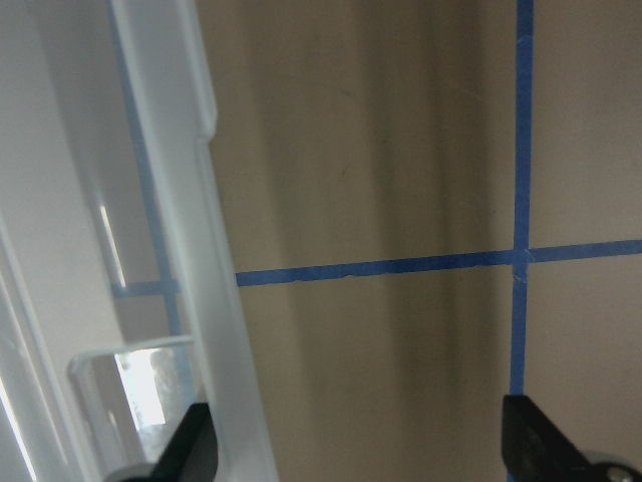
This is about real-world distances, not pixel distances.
Input: How far apart, point to point, are point (433,71) and point (427,34)? Reply in plain English.
Output: It's about 21 mm.
Input: How far would I have to move to get from point (519,222) to point (271,400) in a straight line? Reply in plain English.
Output: Roughly 213 mm in a straight line.
Input: Point (271,400) — depth? Reply in plain English.
Output: 341 mm or so.
Input: Say how far point (580,14) is from point (407,429). Reply in plain English.
Output: Approximately 298 mm.
Input: What depth does the camera see point (519,222) at? Reply in plain English.
Output: Approximately 307 mm.
Input: How far back from the lens is point (427,34)? Reply in plain English.
Output: About 277 mm from the camera.
